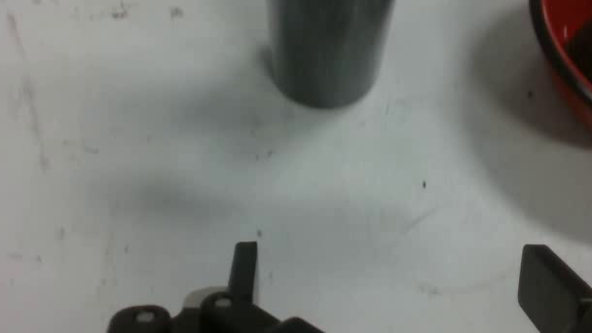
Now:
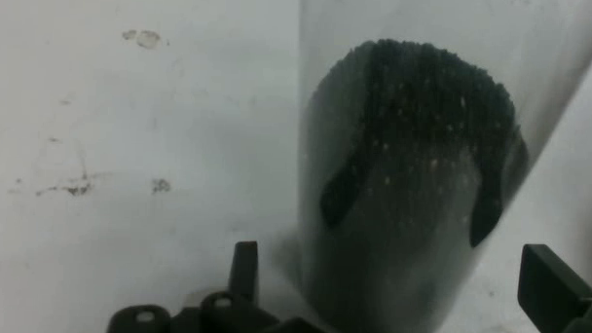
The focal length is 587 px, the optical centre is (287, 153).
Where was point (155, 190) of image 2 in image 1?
[172, 15]
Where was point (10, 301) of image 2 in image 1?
[82, 85]
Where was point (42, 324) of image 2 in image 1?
[105, 99]
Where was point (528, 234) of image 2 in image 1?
[429, 43]
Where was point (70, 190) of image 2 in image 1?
[113, 15]
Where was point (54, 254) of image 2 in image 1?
[107, 57]
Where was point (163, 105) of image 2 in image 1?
out of view
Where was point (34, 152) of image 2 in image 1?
out of view
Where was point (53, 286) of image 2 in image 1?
[109, 76]
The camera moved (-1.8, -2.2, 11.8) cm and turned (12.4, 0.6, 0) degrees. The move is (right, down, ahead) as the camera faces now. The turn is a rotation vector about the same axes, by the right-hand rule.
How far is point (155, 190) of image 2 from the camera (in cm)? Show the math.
In image 1: (172, 15)
Lens distortion: small
With the camera's turn undone = (172, 15) rotated by (-12.4, -0.6, 0) degrees = (169, 144)
Shift in y = 144 - 190 = -46 px
Pixels from centre = 144 - 153 = -9 px
Depth = (focal length · move down - pixels from centre · move ahead) / shift = (587 · (-2.2) - (-9) · 11.8) / (-46) = (-1291.4 - (-106.2)) / (-46) = -1185.2 / (-46) = 25.8 cm
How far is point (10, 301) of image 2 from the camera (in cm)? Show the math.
In image 1: (82, 85)
Lens distortion: small
With the camera's turn undone = (82, 85) rotated by (-12.4, -0.6, 0) degrees = (75, 213)
Shift in y = 213 - 301 = -88 px
Pixels from centre = 213 - 153 = 60 px
Depth = (focal length · move down - pixels from centre · move ahead) / shift = (587 · (-2.2) - 60 · 11.8) / (-88) = (-1291.4 - 708) / (-88) = -1999.4 / (-88) = 22.7 cm
